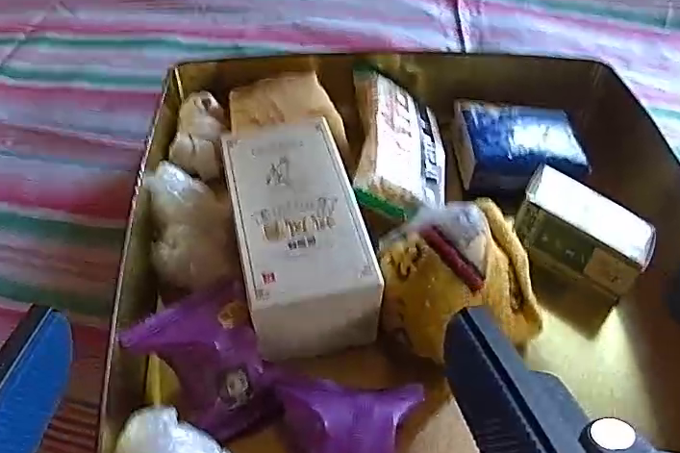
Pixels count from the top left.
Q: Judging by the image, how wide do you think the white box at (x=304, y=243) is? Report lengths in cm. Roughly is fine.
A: 5 cm.
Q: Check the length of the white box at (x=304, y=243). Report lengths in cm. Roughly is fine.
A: 11 cm.
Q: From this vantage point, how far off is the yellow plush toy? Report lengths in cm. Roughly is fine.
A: 22 cm.
